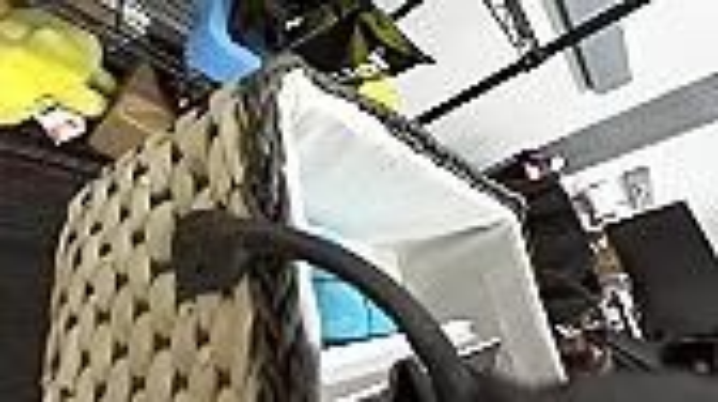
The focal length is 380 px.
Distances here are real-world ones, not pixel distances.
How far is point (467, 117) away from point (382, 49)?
1.01 m

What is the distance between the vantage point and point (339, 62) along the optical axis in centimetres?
70.8

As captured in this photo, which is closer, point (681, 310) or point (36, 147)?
point (36, 147)

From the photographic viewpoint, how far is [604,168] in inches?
85.05

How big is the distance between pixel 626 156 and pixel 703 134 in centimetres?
32.4

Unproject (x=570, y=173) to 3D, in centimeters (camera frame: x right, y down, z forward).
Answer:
(121.3, -21.6, 213.6)

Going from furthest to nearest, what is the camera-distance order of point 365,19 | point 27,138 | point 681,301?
point 681,301 → point 27,138 → point 365,19

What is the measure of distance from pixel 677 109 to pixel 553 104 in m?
0.62

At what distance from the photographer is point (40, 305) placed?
83.4 centimetres

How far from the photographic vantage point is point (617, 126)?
1.76 meters

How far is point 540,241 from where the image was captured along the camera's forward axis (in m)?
1.37

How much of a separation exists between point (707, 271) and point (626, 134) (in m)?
0.71

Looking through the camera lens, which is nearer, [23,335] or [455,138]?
[23,335]

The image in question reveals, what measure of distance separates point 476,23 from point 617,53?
490mm

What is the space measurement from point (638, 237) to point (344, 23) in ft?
6.46

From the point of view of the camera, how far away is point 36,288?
84.0 centimetres

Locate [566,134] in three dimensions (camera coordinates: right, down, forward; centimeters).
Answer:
(99.8, -36.2, 179.2)

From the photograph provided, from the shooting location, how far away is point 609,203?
2.59 meters

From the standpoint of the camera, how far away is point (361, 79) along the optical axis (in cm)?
75.9

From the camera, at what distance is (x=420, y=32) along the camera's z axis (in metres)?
1.14

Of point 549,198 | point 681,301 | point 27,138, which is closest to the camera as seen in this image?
point 27,138

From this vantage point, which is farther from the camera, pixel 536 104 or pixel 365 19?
pixel 536 104

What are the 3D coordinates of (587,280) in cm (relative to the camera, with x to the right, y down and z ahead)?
(79.0, 23.1, 128.9)
